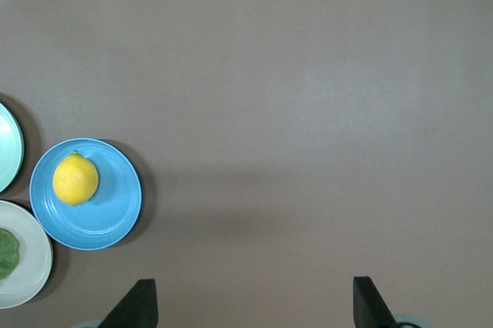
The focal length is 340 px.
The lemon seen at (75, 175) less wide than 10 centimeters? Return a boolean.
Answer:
true
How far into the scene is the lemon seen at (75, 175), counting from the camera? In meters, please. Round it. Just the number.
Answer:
0.54
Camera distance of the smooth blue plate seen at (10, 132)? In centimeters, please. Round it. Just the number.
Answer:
58
